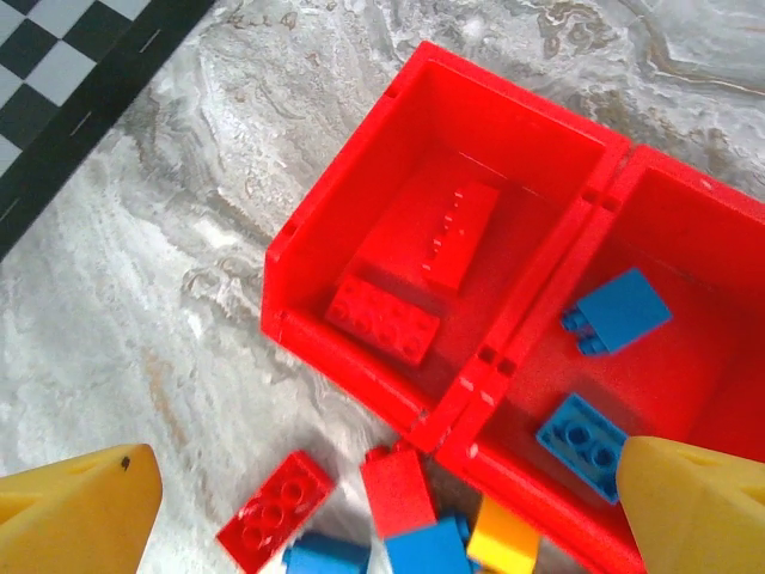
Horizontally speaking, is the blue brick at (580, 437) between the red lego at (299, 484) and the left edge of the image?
No

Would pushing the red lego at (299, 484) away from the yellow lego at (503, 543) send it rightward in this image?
No

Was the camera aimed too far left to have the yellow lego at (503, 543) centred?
Yes

